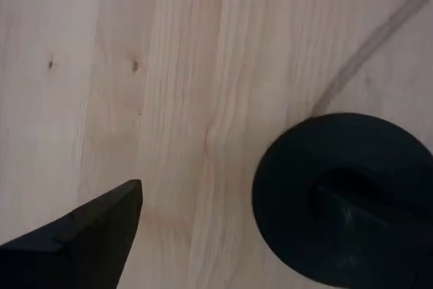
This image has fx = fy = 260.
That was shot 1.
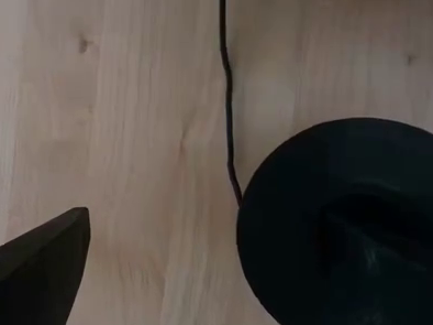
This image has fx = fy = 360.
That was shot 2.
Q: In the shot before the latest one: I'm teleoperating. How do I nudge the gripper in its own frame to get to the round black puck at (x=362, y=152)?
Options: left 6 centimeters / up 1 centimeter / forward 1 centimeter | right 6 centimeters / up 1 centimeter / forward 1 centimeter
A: right 6 centimeters / up 1 centimeter / forward 1 centimeter
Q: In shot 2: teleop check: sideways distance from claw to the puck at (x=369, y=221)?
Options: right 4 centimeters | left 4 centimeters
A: right 4 centimeters
